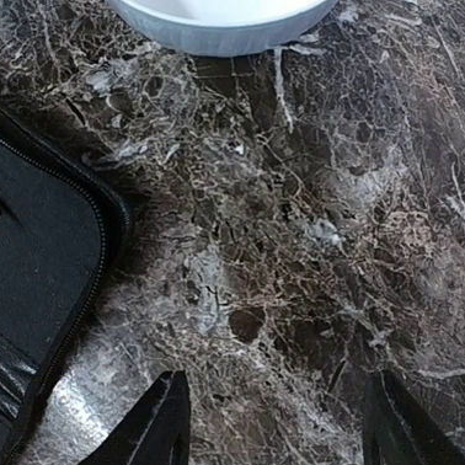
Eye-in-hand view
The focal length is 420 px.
- From the black case at (9,233), is the gripper toward the right or left edge of the image?
- right
- Would advancing the gripper 0.042 metres along its pointing direction carry the fingertips beyond the point level with the black case at (9,233)? Write 1 for yes and 0 for no.
- 0
